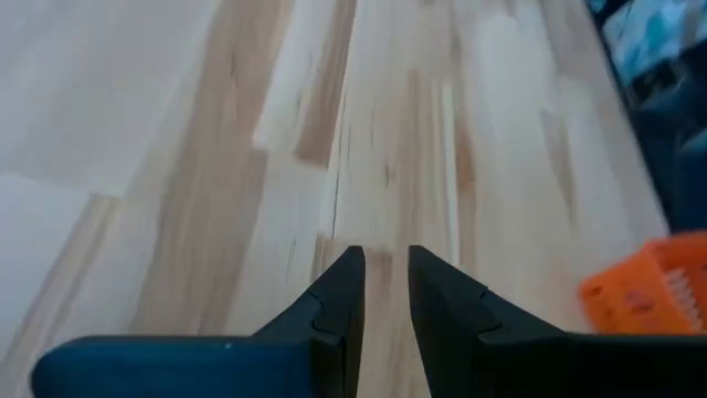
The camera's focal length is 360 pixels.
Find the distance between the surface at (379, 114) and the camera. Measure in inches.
9.4 inches
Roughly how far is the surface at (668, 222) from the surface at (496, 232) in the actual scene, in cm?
21.6 centimetres
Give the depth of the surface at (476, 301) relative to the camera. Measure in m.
0.070 metres
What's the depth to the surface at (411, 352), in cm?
17.6 centimetres
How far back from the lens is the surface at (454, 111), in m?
0.272 metres
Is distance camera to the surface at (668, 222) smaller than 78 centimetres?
yes
